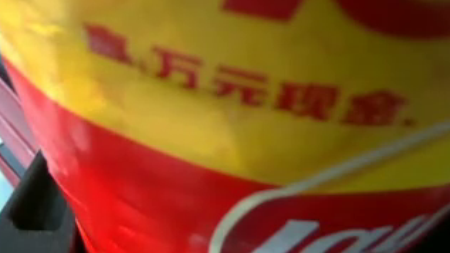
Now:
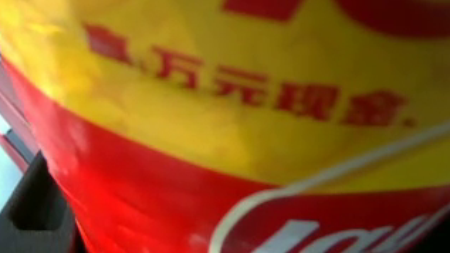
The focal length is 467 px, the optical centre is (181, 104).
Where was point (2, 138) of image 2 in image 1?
out of view
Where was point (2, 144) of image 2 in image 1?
out of view
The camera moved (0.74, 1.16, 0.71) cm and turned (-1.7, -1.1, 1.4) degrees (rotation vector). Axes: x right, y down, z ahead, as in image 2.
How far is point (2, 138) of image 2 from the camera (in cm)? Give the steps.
Same point in image 1: out of view, so can't triangulate
Estimated depth ≈ 143.4 cm
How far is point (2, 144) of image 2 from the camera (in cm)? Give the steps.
Same point in image 1: out of view, so can't triangulate
Estimated depth ≈ 143.4 cm
